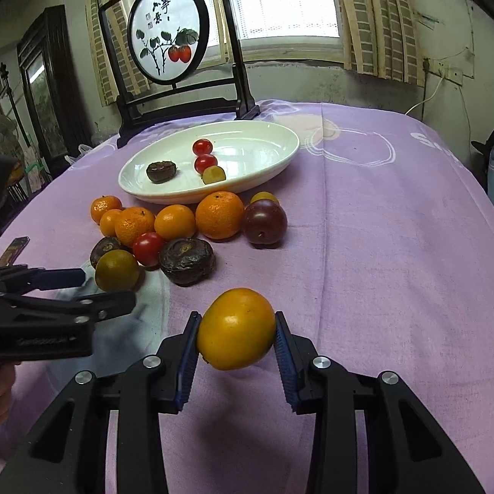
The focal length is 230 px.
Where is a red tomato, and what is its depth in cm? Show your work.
Position in the image: (148, 244)
Endpoints: (142, 264), (153, 232)
Size in the image = sqrt((153 - 142)^2 + (264 - 232)^2) = 34 px
Actual size: about 3.0 cm
Distance from the camera = focal length * actual size / size in the image = 230 * 3.0 / 34 = 20.3 cm
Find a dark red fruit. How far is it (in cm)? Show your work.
Position in the image: (265, 218)
Endpoints: (242, 222), (287, 222)
Size in the image = 287 - 242 = 45 px
Actual size: about 3.7 cm
Distance from the camera = focal length * actual size / size in the image = 230 * 3.7 / 45 = 18.9 cm
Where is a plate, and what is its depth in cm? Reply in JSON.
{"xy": [252, 151], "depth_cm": 32.4}
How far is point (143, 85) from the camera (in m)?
0.922
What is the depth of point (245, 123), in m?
0.364
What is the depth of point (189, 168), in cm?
31.4
